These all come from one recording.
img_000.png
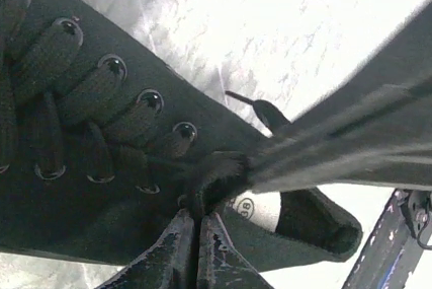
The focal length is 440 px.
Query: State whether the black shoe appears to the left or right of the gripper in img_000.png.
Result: Left.
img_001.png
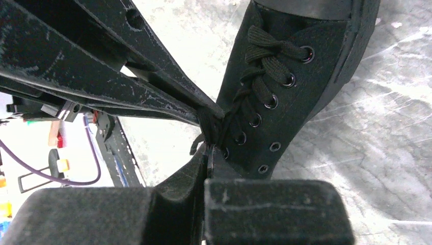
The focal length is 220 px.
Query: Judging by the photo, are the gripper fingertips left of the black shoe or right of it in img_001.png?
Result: Left.
